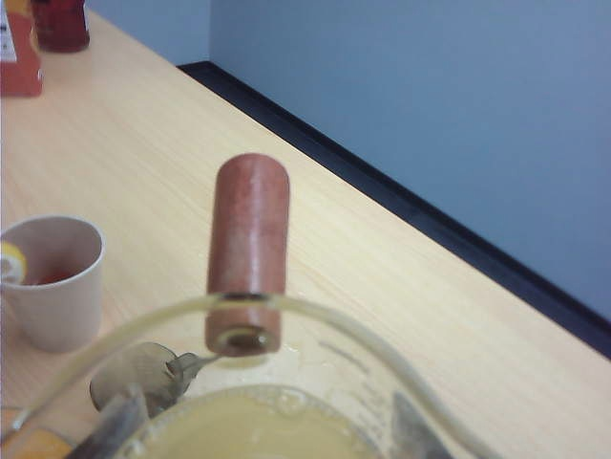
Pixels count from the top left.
- Which one is more in the foreground, point (456, 354) or point (448, 108)? Use a full sentence.
- Depth-wise, of point (456, 354) and point (448, 108), the nearer is point (456, 354).
- What is the depth separation between point (12, 376) and point (490, 128), the farther of the two? [cm] Use a full sentence.
- With point (12, 376) set to zero depth, point (490, 128) sits at 117cm.
- Please give distance of point (483, 221) from point (456, 354). [cm] Use a full sentence.
- Measured in 3D, the distance from point (483, 221) to point (456, 354) is 135cm.
- How far into the scene is point (483, 221), counting from the camera? [cm] Use a full sentence.
- From where the picture was taken, point (483, 221) is about 167cm away.
- Straight-line distance, point (12, 376) to point (448, 108)? [cm] Use a full sentence.
- The distance from point (12, 376) to point (448, 108) is 154cm.
- Please identify which of point (2, 190) and point (364, 99) is nearest the camera. Use a full sentence.
- In the comparison between point (2, 190) and point (364, 99), the closer to the camera is point (2, 190).
- What is the distance between point (490, 128) and point (2, 190), measured point to point? [cm] Use a full sentence.
- The vector from point (490, 128) to point (2, 190) has a length of 143cm.
